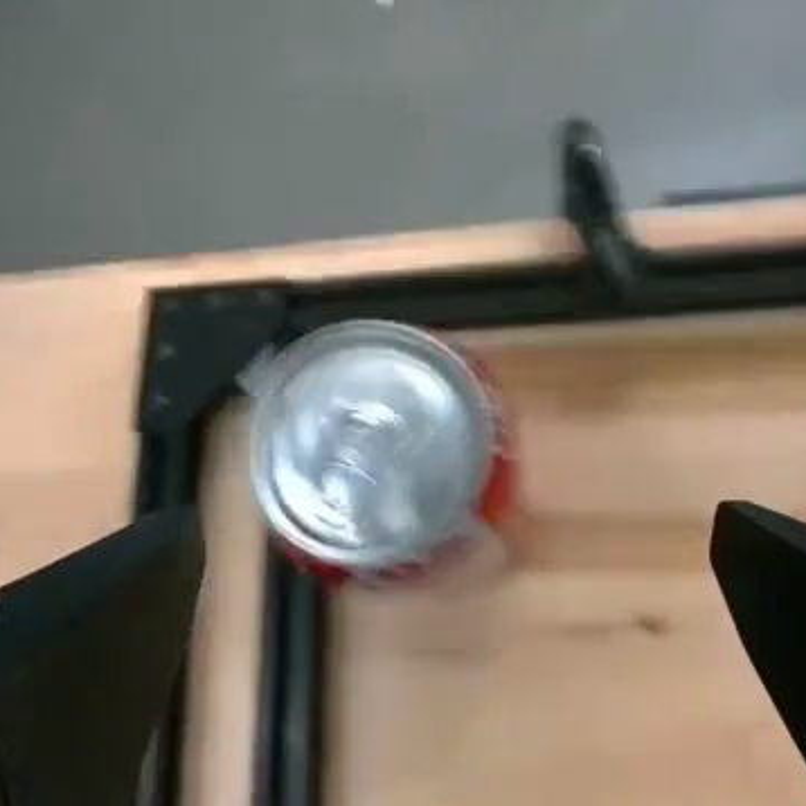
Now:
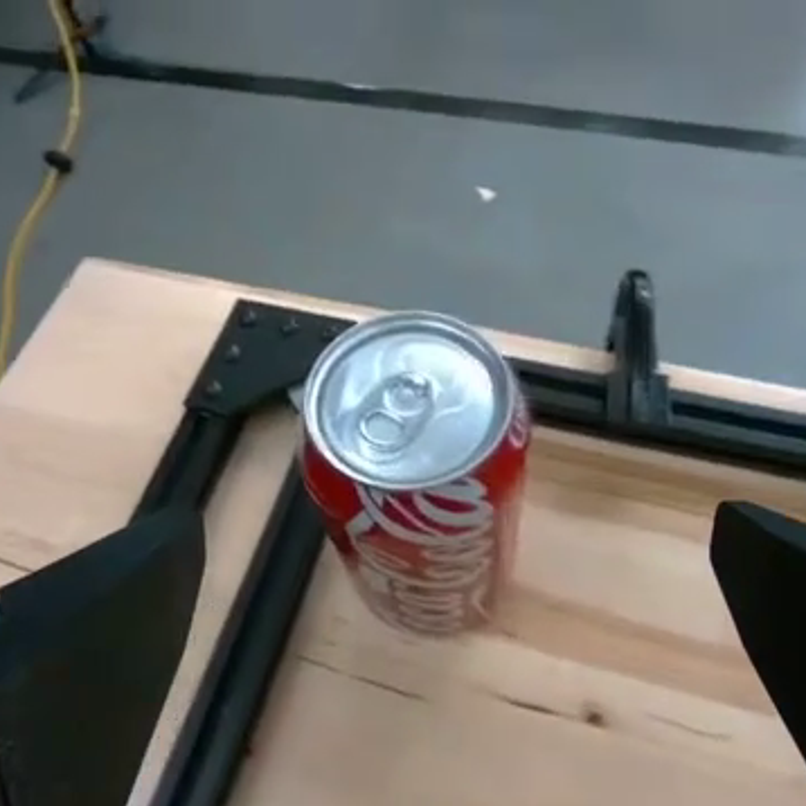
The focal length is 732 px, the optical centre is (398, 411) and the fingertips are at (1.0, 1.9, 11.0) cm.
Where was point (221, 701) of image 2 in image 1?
[282, 724]
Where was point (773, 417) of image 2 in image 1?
[765, 252]
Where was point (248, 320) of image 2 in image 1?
[168, 311]
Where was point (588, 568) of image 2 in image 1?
[612, 473]
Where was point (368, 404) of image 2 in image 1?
[322, 459]
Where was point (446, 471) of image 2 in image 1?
[435, 524]
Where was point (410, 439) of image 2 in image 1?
[381, 490]
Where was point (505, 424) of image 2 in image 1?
[484, 437]
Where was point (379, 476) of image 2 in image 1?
[363, 547]
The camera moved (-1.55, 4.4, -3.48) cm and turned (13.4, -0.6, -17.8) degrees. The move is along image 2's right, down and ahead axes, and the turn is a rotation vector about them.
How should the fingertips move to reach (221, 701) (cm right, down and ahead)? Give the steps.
Same point in image 1: (282, 724)
Lens distortion: small
With the camera's turn undone = (282, 724) rotated by (-13.4, 0.6, 17.8) degrees = (144, 890)
Shift in y = 890 - 701 = 189 px
Pixels from centre = 890 - 411 = 479 px
Depth = (focal length * move down - pixels from centre * move ahead) / shift = (732 * 4.4 - 479 * (-3.48)) / 189 = (3220.8 - (-1666.92)) / 189 = 4887.72 / 189 = 25.9 cm
Right of the camera = (x - centre x) * depth / focal length = (221 - 398) * 25.9 / 732 = -6.3 cm
Down from the camera = (y - centre y) * depth / focal length = (701 - 411) * 25.9 / 732 = 10.3 cm
From the fingertips = (right, down, depth) - fingertips = (-6.3, 10.3, 25.9) - (1.0, 1.9, 11.0) = (-7.3, 8.4, 14.9) cm
Between the fingers? no
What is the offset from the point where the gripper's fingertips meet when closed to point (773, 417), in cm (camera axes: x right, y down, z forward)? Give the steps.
Same point in image 1: (765, 252)
Lens distortion: small
With the camera's turn undone = (765, 252) rotated by (-13.4, 0.6, 17.8) degrees = (777, 543)
Shift in y = 543 - 417 = 126 px
Pixels from centre = 543 - 411 = 132 px
Depth = (focal length * move down - pixels from centre * move ahead) / shift = (732 * 4.4 - 132 * (-3.48)) / 126 = (3220.8 - (-459.36)) / 126 = 3680.16 / 126 = 29.2 cm
Right of the camera: about 15.1 cm
Down from the camera: about 0.3 cm
From the fingertips = (right, down, depth) - fingertips = (15.1, 0.3, 29.2) - (1.0, 1.9, 11.0) = (14.1, -1.6, 18.2) cm
Between the fingers? no
